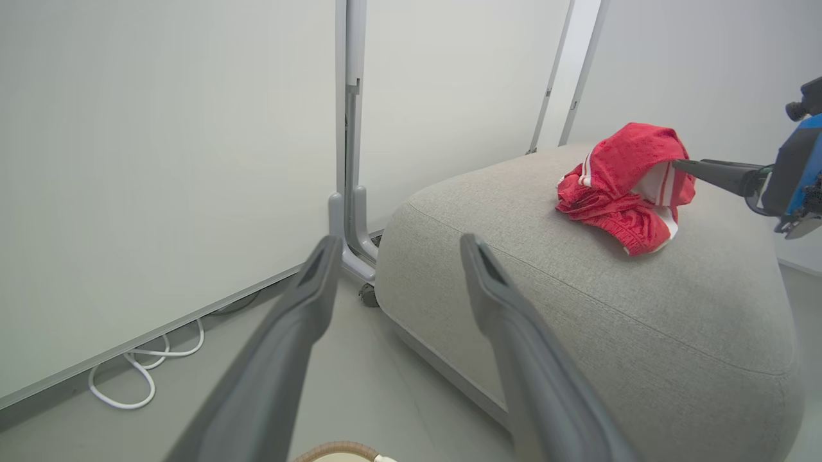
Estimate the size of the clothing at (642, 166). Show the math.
Physical size ≈ 14.0 cm
Opposite edges: (604, 229), (666, 128)
Apparent size = √((666 - 604)² + (229 - 128)²) = 119 px
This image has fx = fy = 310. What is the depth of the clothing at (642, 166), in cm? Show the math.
Depth = focal length × physical size / apparent size = 310 × 14.0 / 119 = 36.5 cm
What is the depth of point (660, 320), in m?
0.316
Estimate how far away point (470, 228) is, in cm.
45.9
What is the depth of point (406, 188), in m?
0.973
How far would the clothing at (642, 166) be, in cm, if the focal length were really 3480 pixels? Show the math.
Depth = focal length × physical size / apparent size = 3480 × 14.0 / 119 = 409.4 cm
